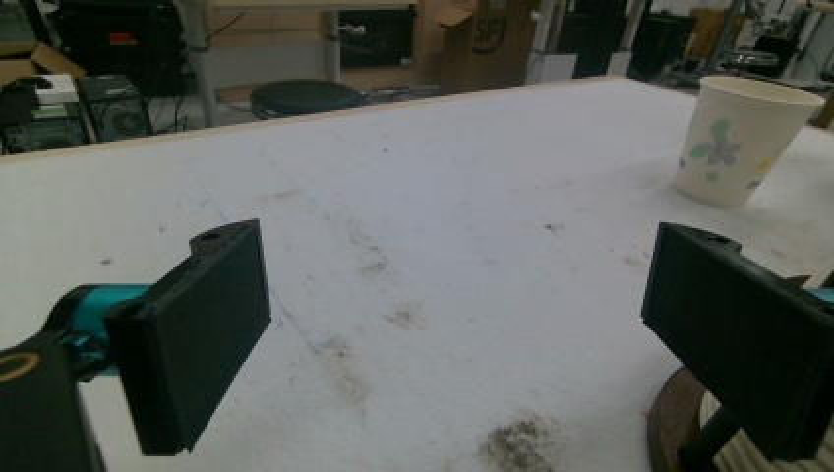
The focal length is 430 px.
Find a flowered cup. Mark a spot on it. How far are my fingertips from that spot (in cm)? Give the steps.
Where the fingertips would meet: at (455, 259), depth ≈ 11.2 cm
Flowered cup: at (742, 140), depth ≈ 28.6 cm
Forward = object depth − fingertip depth = 28.6 − 11.2 = 17.4 cm
Right of the fingertips ≈ 21.1 cm
Down from the fingertips ≈ -7.0 cm
Distance = √(forward² + right² + down²) = √(17.4² + 21.1² + (-7.0)²) = 28.2 cm
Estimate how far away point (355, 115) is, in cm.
43.1
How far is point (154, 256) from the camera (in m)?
0.209
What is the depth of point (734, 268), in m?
0.074
